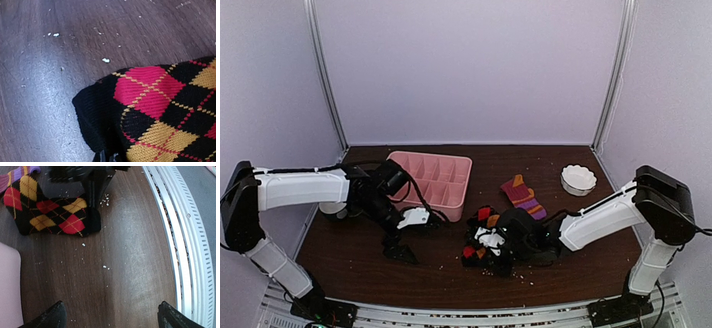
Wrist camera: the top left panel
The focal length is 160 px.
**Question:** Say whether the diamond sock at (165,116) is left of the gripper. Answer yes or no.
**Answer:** no

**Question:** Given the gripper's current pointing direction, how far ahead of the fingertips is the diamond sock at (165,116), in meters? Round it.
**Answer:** around 0.01 meters

